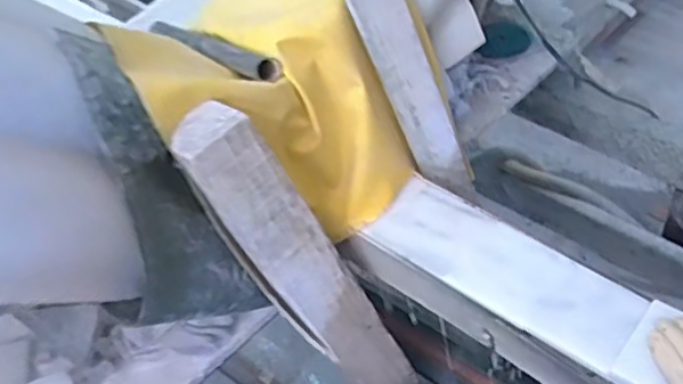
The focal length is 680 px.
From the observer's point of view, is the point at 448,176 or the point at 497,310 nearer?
the point at 497,310

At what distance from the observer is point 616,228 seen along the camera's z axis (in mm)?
1488

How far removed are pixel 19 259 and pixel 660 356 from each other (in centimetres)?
51.2

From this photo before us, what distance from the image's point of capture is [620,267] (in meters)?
1.53

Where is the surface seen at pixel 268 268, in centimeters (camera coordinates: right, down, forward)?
(-6.6, 7.6, 69.7)

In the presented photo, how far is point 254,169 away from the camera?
65.1 cm

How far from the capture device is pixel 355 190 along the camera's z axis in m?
0.77

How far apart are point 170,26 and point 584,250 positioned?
42.38 inches

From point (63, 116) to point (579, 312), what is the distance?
0.47 meters

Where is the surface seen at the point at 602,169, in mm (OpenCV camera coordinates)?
(735, -71, 1833)

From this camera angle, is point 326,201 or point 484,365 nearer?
point 326,201

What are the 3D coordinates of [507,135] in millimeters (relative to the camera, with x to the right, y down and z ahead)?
(508, -175, 2042)

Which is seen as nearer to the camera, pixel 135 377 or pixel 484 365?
pixel 135 377

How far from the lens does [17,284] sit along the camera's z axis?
0.54m

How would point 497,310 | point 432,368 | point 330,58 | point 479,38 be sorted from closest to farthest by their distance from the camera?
point 497,310, point 330,58, point 479,38, point 432,368

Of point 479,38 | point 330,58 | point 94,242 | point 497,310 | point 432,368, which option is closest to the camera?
point 94,242

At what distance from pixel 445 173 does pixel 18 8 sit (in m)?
0.46

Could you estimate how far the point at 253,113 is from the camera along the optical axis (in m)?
0.70

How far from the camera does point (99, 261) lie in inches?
22.96

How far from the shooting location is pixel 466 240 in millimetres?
726

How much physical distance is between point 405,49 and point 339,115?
108 mm

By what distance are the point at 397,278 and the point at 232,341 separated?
0.625ft

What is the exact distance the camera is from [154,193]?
64.6cm
